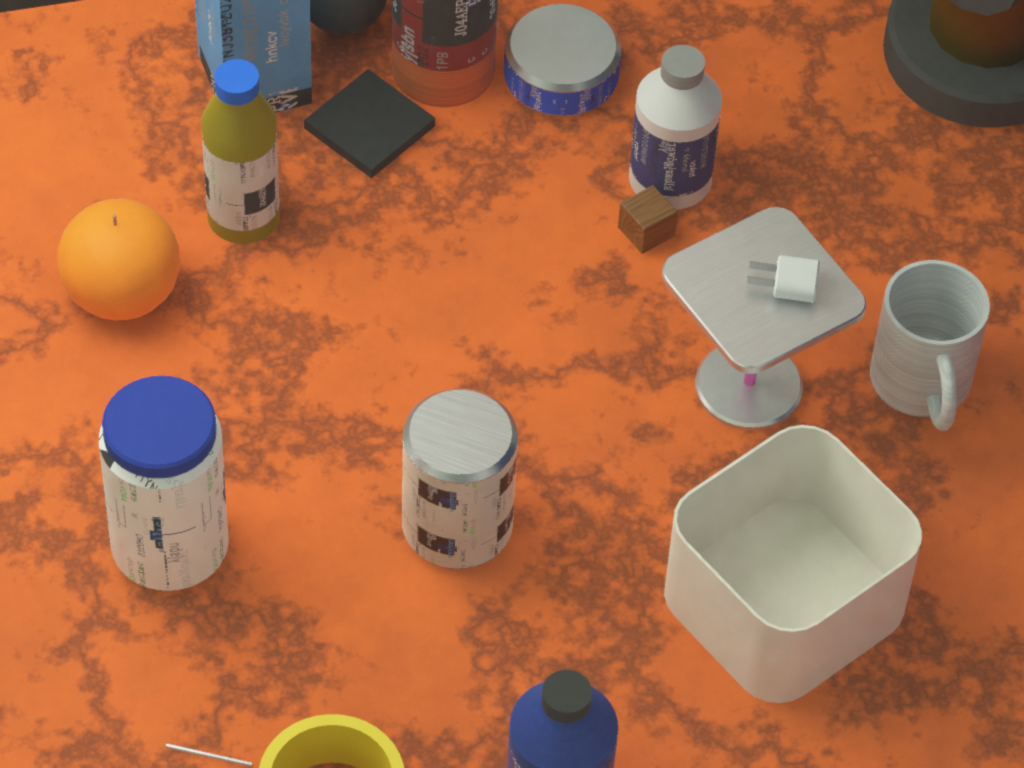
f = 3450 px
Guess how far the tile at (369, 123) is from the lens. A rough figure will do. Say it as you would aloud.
two hundred forty-nine centimetres
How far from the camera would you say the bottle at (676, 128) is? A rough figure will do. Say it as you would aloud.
two hundred thirty-nine centimetres
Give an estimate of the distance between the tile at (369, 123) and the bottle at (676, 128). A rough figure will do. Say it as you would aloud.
twenty-four centimetres
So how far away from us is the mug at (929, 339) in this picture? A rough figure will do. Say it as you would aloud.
two hundred forty centimetres
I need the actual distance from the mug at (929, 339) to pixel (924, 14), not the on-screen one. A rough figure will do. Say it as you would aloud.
twenty-eight centimetres
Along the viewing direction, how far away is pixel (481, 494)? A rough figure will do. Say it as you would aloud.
two hundred twenty-one centimetres
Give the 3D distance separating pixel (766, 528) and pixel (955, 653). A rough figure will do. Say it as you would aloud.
fifteen centimetres
